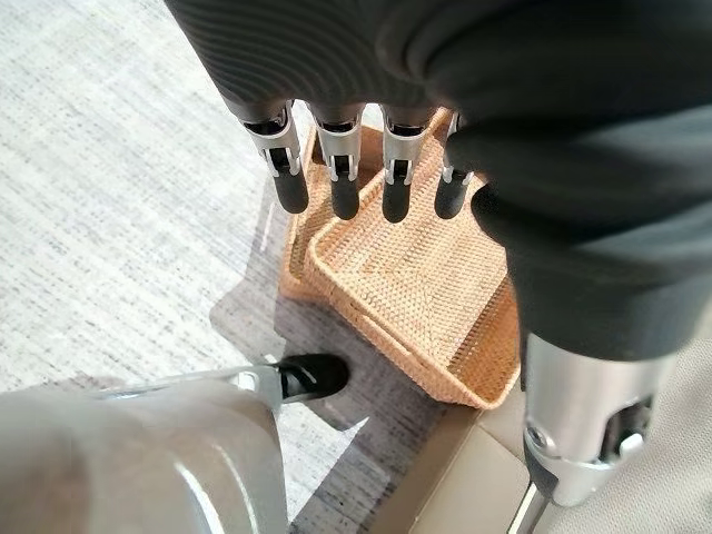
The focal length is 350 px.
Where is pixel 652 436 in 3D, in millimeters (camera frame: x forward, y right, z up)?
(352, 289, -151)

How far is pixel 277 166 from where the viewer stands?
0.482 ft

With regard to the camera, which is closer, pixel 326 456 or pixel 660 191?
pixel 660 191

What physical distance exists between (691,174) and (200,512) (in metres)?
0.151

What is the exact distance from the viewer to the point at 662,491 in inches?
12.34

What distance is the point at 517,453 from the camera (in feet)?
1.304

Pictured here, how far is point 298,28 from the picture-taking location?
0.213 feet

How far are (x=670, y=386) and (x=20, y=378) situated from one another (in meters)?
0.826

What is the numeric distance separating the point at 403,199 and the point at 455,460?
0.343 m

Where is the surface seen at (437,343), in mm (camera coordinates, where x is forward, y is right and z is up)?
(521, 108, -85)

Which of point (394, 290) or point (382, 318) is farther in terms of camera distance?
point (394, 290)

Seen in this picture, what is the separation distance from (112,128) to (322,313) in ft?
1.523

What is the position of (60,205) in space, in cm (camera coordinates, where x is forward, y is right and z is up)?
(53.7, -47.4, 12.7)

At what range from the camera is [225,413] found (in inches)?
7.16

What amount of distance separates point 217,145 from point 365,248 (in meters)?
0.342

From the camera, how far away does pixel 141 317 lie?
1.766 ft

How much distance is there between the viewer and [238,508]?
0.431 feet

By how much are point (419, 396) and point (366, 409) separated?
104 mm

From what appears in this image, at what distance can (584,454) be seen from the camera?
2.85 inches

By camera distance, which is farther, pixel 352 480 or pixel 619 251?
pixel 352 480

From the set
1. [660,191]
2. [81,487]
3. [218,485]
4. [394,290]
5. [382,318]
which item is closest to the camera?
[660,191]

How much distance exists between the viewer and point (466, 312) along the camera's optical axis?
0.545 meters

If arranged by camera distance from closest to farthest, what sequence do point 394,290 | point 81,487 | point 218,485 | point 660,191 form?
point 660,191 → point 81,487 → point 218,485 → point 394,290
